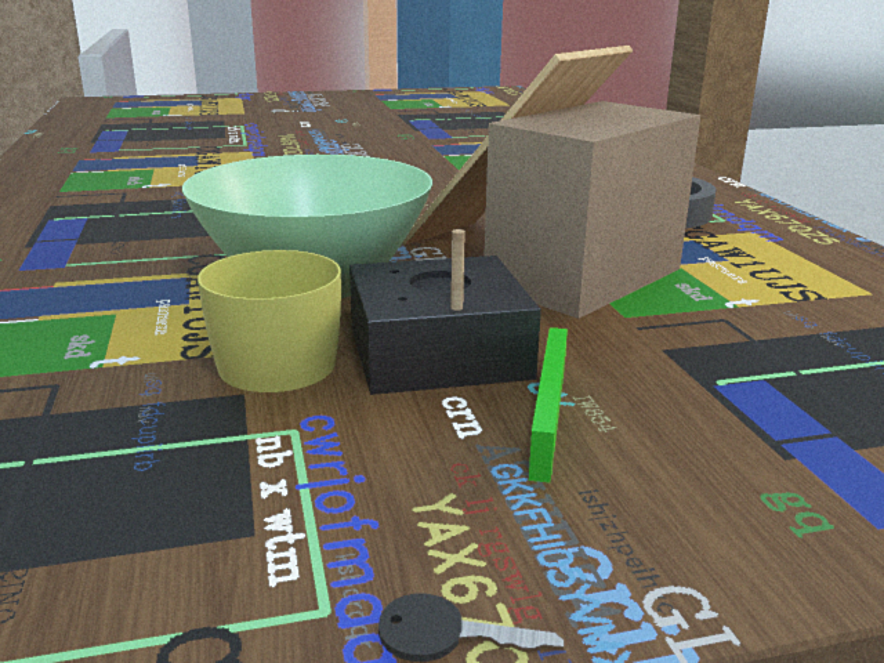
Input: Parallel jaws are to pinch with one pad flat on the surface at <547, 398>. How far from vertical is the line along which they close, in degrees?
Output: 0
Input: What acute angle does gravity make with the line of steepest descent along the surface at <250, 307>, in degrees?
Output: 0
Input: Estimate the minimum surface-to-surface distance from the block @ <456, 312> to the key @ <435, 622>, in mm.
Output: 149
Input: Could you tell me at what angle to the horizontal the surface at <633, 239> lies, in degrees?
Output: 90
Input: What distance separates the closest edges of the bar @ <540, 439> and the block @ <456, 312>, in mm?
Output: 4
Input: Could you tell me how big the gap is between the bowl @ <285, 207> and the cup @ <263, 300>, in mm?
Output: 17
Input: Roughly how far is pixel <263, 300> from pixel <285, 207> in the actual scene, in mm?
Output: 222
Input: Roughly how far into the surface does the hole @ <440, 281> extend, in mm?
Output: 4
